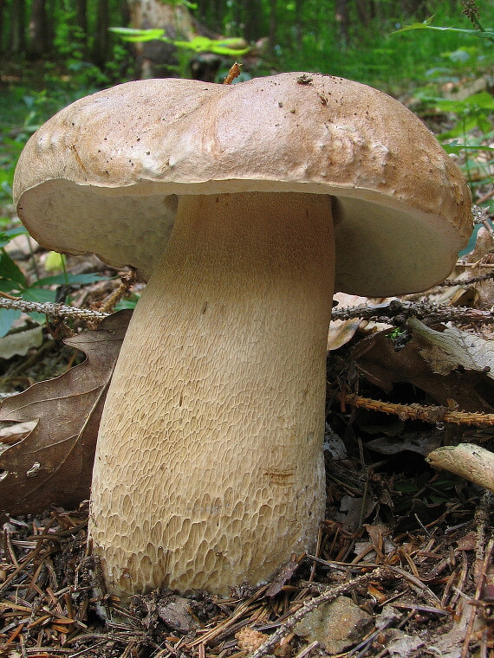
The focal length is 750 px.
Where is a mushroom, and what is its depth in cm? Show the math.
Location: (230, 298)
Edge pixels: (174, 588), (278, 77)
Apparent size = sqrt((278 - 174)^2 + (588 - 77)^2) = 521 px
True size: about 13.8 cm
Distance from the camera = focal length * true size / apparent size = 750 * 13.8 / 521 = 19.9 cm
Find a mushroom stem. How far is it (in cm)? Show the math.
Location: (221, 400)
Edge pixels: (176, 587), (269, 196)
Apparent size = sqrt((269 - 176)^2 + (587 - 196)^2) = 402 px
True size: about 10.8 cm
Distance from the camera = focal length * true size / apparent size = 750 * 10.8 / 402 = 20.1 cm
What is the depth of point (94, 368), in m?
0.24
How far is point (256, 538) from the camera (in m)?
0.19
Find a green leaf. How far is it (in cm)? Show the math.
Location: (185, 45)
Edge pixels: (110, 28), (249, 50)
Apparent size = sqrt((249 - 110)^2 + (50 - 28)^2) = 141 px
True size: about 8.8 cm
Distance from the camera = focal length * true size / apparent size = 750 * 8.8 / 141 = 46.8 cm
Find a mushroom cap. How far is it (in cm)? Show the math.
Location: (246, 149)
Edge pixels: (21, 156), (468, 190)
Apparent size = sqrt((468 - 21)^2 + (190 - 156)^2) = 448 px
True size: about 10.8 cm
Distance from the camera = focal length * true size / apparent size = 750 * 10.8 / 448 = 18.1 cm
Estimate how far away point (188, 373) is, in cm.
20.0
